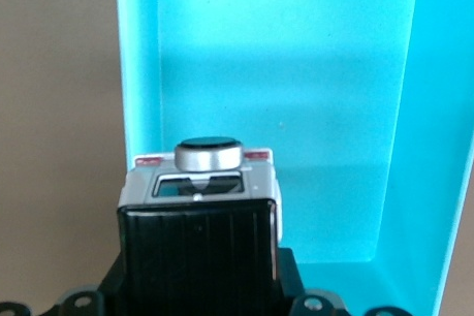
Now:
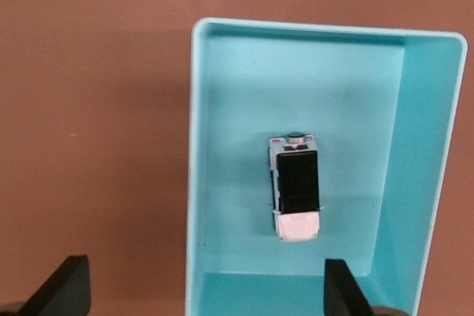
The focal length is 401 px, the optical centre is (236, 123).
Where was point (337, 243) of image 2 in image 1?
[331, 222]
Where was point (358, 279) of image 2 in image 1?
[361, 265]
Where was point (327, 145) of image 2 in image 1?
[320, 101]
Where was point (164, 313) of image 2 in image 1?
hidden
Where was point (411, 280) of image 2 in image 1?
[431, 271]
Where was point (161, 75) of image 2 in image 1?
[96, 15]
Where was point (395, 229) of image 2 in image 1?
[407, 206]
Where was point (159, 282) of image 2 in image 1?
hidden
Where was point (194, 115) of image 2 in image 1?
[127, 59]
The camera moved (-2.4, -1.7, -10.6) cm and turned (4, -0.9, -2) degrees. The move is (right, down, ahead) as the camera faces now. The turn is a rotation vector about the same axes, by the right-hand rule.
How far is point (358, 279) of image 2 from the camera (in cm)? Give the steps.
Match in image 1: (361, 265)
Lens distortion: small
Without the rotation = (361, 265) rotated by (-4, 0.9, 2) degrees = (366, 303)
Parallax in y = 303 − 279 = 24 px
Pixels from centre = 303 − 123 = 180 px
Depth = (focal length × move down − pixels from centre × move ahead) / parallax = (401 × (-1.7) − 180 × (-10.6)) / 24 = (-681.7 − (-1908)) / 24 = 1226.3 / 24 = 51.1 cm
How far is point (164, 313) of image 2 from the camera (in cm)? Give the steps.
Match in image 1: hidden, so can't triangulate
Depth ≈ 51.5 cm
